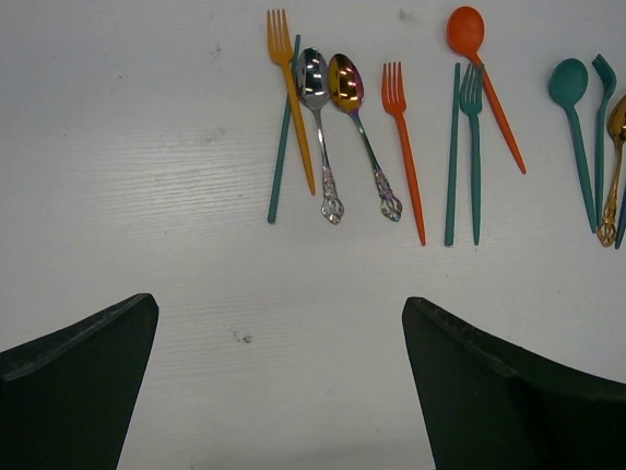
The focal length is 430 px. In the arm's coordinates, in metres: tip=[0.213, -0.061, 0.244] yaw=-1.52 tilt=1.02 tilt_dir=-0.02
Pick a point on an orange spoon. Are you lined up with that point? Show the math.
Orange spoon: at (482, 66)
Going straight down, the gripper lands at: (259, 310)
Offset right in the image: about 0.219 m
Offset up in the image: about 0.242 m
Image right, in the arm's axes = (cos(yaw), sin(yaw)) = (cos(-1.52), sin(-1.52)) = (0.051, -0.999)
Image up, in the arm's axes = (-sin(yaw), cos(yaw)) = (0.999, 0.051)
Move = offset right * image right + offset up * image up = 0.219 * (0.051, -0.999) + 0.242 * (0.999, 0.051) = (0.253, -0.206) m
Goal = tip + move = (0.213, -0.061) + (0.253, -0.206) = (0.466, -0.267) m
Length of the move = sqrt(0.253^2 + (-0.206)^2) = 0.326 m
Lined up (within 0.02 m)? 0.326 >= 0.02, so no
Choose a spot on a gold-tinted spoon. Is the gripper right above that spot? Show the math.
Gold-tinted spoon: at (362, 134)
Going straight down, the gripper lands at: (259, 310)
Offset right in the image: about 0.095 m
Offset up in the image: about 0.165 m
Image right, in the arm's axes = (cos(yaw), sin(yaw)) = (cos(-1.52), sin(-1.52)) = (0.051, -0.999)
Image up, in the arm's axes = (-sin(yaw), cos(yaw)) = (0.999, 0.051)
Move = offset right * image right + offset up * image up = 0.095 * (0.051, -0.999) + 0.165 * (0.999, 0.051) = (0.170, -0.086) m
Goal = tip + move = (0.213, -0.061) + (0.170, -0.086) = (0.383, -0.147) m
Length of the move = sqrt(0.170^2 + (-0.086)^2) = 0.191 m
Lined up (within 0.02 m)? 0.191 >= 0.02, so no
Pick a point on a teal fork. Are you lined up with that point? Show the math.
Teal fork: at (473, 140)
Going straight down, the gripper lands at: (259, 310)
Offset right in the image: about 0.207 m
Offset up in the image: about 0.165 m
Image right, in the arm's axes = (cos(yaw), sin(yaw)) = (cos(-1.52), sin(-1.52)) = (0.051, -0.999)
Image up, in the arm's axes = (-sin(yaw), cos(yaw)) = (0.999, 0.051)
Move = offset right * image right + offset up * image up = 0.207 * (0.051, -0.999) + 0.165 * (0.999, 0.051) = (0.175, -0.198) m
Goal = tip + move = (0.213, -0.061) + (0.175, -0.198) = (0.388, -0.259) m
Length of the move = sqrt(0.175^2 + (-0.198)^2) = 0.264 m
Lined up (within 0.02 m)? 0.264 >= 0.02, so no
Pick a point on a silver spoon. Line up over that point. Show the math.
Silver spoon: at (319, 129)
Going straight down, the gripper lands at: (259, 310)
Offset right in the image: about 0.054 m
Offset up in the image: about 0.168 m
Image right, in the arm's axes = (cos(yaw), sin(yaw)) = (cos(-1.52), sin(-1.52)) = (0.051, -0.999)
Image up, in the arm's axes = (-sin(yaw), cos(yaw)) = (0.999, 0.051)
Move = offset right * image right + offset up * image up = 0.054 * (0.051, -0.999) + 0.168 * (0.999, 0.051) = (0.171, -0.045) m
Goal = tip + move = (0.213, -0.061) + (0.171, -0.045) = (0.384, -0.106) m
Length of the move = sqrt(0.171^2 + (-0.045)^2) = 0.177 m
Lined up to begin with (within 0.02 m)? 0.177 >= 0.02, so no
